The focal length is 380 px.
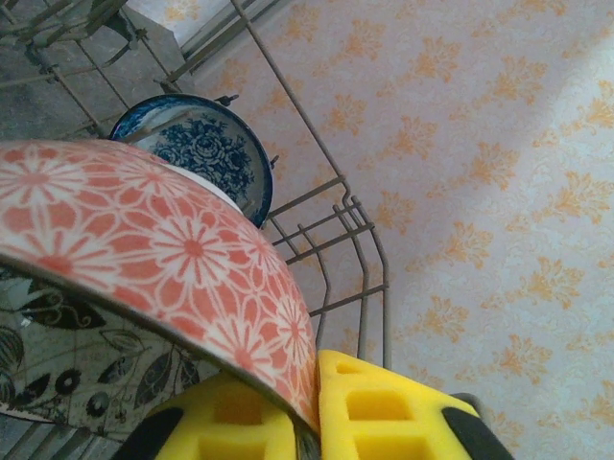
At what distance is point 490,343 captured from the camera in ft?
1.421

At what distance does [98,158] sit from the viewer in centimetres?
6.7

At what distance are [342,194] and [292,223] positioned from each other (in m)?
0.085

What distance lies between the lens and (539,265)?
0.410 metres

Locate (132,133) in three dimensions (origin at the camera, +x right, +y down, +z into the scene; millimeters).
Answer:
(-123, -64, 257)

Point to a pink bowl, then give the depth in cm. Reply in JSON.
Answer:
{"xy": [173, 249], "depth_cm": 6.0}

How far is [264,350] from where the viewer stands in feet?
0.206

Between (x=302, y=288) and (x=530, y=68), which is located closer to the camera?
(x=530, y=68)

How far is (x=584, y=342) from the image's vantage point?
0.396 meters

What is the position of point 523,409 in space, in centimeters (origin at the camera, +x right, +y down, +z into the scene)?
(24.2, 20.8, 42.3)

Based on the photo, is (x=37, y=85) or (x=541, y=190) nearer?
(x=37, y=85)

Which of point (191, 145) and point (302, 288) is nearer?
point (191, 145)

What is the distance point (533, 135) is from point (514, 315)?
0.201 metres

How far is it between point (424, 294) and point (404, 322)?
4.5cm

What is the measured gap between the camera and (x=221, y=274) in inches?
2.54

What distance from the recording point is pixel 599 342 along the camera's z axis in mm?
391

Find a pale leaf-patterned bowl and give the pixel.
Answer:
[59,375]

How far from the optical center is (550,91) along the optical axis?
0.397 meters

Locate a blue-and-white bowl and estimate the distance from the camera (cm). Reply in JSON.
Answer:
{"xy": [197, 144], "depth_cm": 29.3}

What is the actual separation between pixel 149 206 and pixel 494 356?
46.6 centimetres
